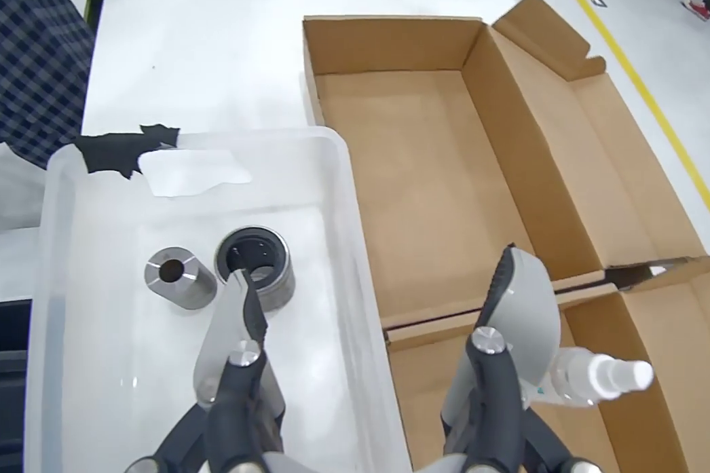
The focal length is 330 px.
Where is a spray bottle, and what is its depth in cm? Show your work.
Position in the image: (579, 379)
Opposite edges: (587, 349), (588, 407)
Size in pixels = √((588 − 587)² + (407 − 349)²) = 58 px
Real size ≈ 3.6 cm
Depth = focal length × real size / size in pixels = 330 × 3.6 / 58 = 20.5 cm
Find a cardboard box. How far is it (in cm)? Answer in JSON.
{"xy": [482, 138], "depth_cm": 39.2}
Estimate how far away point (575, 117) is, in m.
0.42
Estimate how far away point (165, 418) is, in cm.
24.7
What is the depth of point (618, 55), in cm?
169.1
